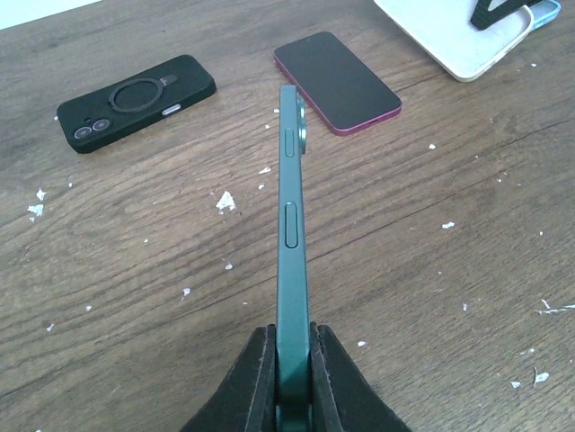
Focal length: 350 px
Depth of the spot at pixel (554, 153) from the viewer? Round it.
Roughly 28 cm.
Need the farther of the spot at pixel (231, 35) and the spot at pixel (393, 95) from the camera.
The spot at pixel (231, 35).
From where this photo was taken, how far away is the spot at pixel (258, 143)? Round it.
Roughly 31 cm.
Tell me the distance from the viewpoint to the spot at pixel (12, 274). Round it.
Roughly 26 cm.
